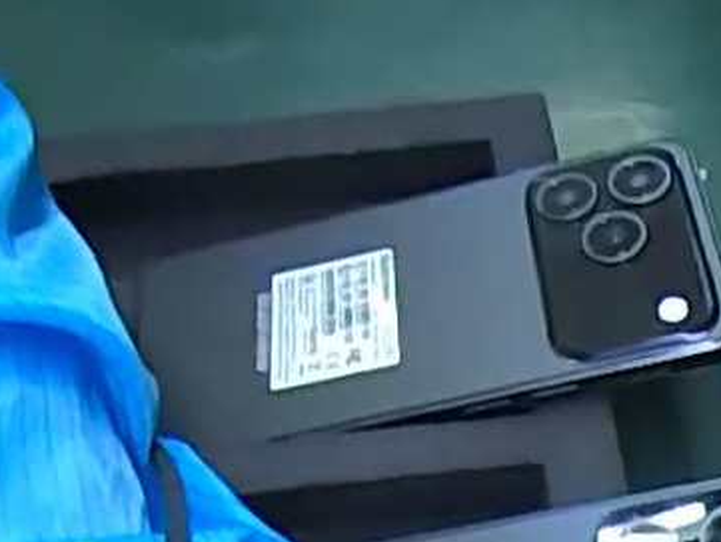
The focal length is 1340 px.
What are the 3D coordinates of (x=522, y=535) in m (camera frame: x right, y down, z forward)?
(0.037, 0.060, 0.302)

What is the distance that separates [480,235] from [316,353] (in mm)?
54

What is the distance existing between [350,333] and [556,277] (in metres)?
0.06

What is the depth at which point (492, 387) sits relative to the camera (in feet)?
1.09

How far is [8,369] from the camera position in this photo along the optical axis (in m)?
0.29

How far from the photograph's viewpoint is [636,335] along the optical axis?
0.33m

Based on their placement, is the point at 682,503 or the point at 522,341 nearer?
the point at 682,503

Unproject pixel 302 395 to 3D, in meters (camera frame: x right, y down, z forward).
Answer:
(-0.015, 0.032, 0.353)

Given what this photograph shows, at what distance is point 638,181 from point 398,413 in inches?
3.52

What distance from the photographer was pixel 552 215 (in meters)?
0.36

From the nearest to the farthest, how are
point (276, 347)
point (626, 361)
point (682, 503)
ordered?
point (682, 503)
point (626, 361)
point (276, 347)

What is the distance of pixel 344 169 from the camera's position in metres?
0.40

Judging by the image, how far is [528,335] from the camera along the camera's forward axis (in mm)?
334

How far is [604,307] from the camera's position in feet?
1.10

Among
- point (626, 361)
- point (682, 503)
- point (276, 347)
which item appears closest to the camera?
point (682, 503)

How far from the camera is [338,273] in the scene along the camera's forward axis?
366 millimetres

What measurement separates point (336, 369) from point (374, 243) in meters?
0.04

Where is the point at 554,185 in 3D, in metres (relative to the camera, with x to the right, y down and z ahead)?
(0.053, -0.023, 0.363)

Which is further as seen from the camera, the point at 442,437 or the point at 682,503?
the point at 442,437

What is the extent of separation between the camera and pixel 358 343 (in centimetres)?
35.3

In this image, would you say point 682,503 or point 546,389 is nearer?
point 682,503

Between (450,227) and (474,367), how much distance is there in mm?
49
